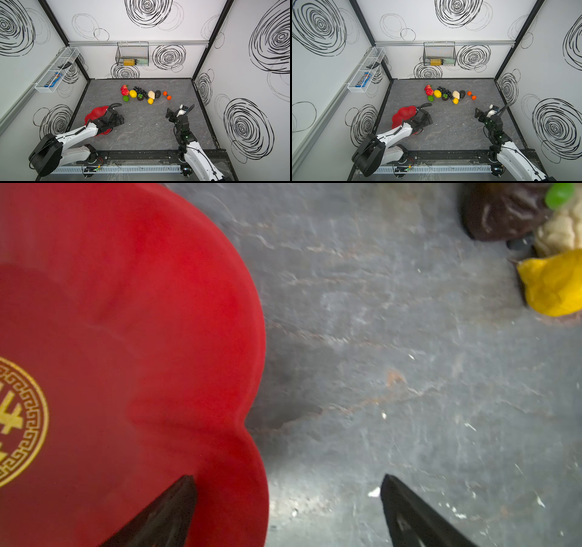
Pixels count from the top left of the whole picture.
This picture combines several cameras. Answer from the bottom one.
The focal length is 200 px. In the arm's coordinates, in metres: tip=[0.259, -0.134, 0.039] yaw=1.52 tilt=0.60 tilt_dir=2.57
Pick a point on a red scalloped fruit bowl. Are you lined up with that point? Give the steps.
Red scalloped fruit bowl: pixel (126, 341)
Where the gripper would land, going straight down: (268, 457)
Offset right in the image ≈ -0.075 m
Offset up in the image ≈ 0.065 m
Image right, in the arm's axes = (cos(yaw), sin(yaw)) = (cos(1.52), sin(1.52)) = (0.051, 0.999)
Image up, in the arm's axes = (-sin(yaw), cos(yaw)) = (-0.999, 0.051)
Move = offset right × image right + offset up × image up = -0.075 × (0.051, 0.999) + 0.065 × (-0.999, 0.051) = (-0.069, -0.072) m
Goal = tip + move = (0.259, -0.134) + (-0.069, -0.072) = (0.190, -0.206) m
Distance to move = √((-0.069)² + (-0.072)²) = 0.100 m
Lined up (within 0.02 m)? 0.100 ≥ 0.02, so no
